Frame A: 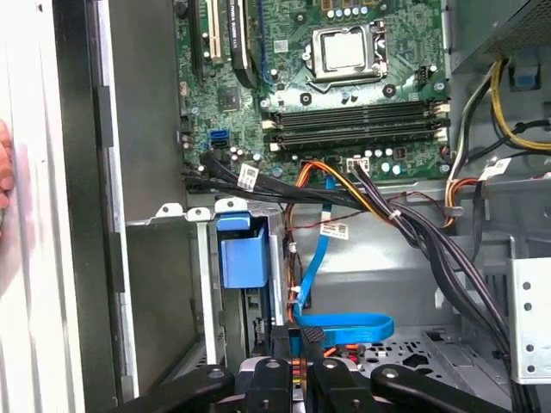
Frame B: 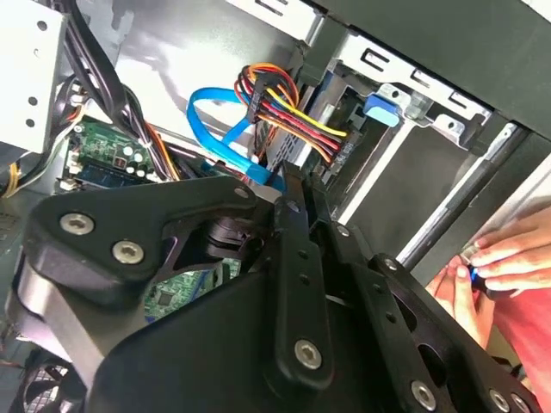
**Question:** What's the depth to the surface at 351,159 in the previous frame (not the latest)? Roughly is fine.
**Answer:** About 29 centimetres

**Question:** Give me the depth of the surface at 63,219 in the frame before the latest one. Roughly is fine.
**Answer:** About 37 centimetres

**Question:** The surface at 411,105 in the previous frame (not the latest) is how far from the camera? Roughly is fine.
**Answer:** About 30 centimetres

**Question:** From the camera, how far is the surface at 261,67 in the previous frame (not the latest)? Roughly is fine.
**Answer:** About 30 centimetres

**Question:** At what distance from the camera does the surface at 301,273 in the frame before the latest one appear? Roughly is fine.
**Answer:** About 32 centimetres

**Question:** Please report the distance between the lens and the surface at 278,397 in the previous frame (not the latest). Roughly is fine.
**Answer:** About 9 centimetres

